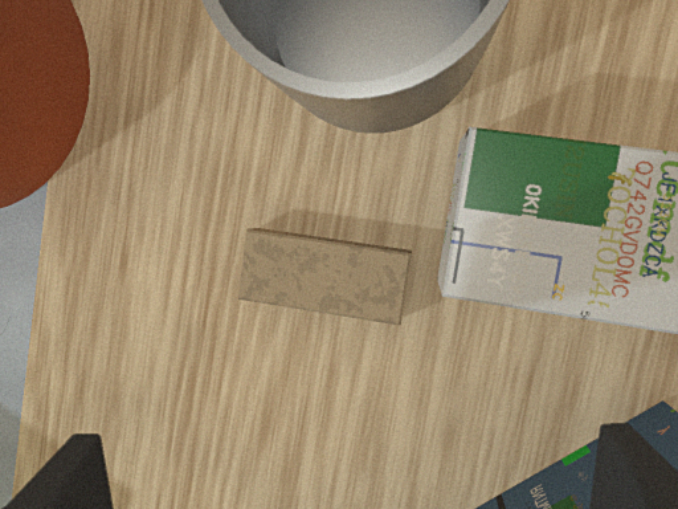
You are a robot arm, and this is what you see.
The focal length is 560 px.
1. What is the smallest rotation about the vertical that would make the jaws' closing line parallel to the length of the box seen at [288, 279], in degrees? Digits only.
9
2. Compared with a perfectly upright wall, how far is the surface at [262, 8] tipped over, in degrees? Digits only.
1
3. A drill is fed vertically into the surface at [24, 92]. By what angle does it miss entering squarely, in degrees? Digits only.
90
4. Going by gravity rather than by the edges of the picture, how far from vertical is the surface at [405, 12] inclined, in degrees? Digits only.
90
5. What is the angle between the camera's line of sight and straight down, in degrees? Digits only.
9
